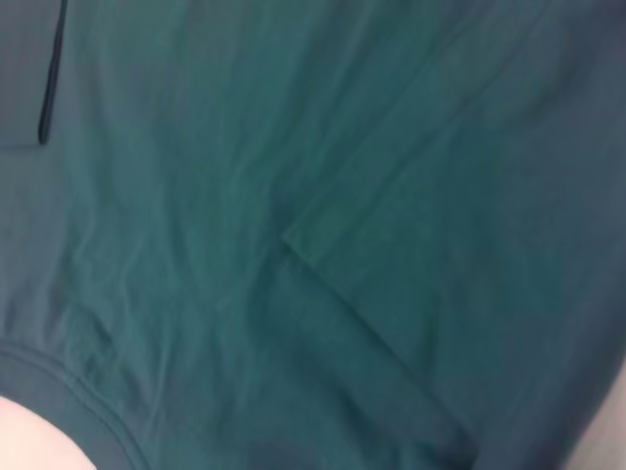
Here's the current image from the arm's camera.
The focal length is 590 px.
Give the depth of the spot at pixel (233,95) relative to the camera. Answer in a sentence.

Looking through the camera, the spot at pixel (233,95) is about 27.2 cm away.

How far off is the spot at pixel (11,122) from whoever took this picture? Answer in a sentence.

From the viewpoint of this photo, the spot at pixel (11,122) is 35.1 cm away.

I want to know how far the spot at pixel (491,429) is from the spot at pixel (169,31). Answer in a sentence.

Going straight from the spot at pixel (491,429) to the spot at pixel (169,31) covers 23.6 cm.

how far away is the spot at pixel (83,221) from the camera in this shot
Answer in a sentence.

The camera is separated from the spot at pixel (83,221) by 30.4 cm.

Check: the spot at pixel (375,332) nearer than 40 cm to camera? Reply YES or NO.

YES

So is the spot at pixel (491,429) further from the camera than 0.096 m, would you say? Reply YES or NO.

YES

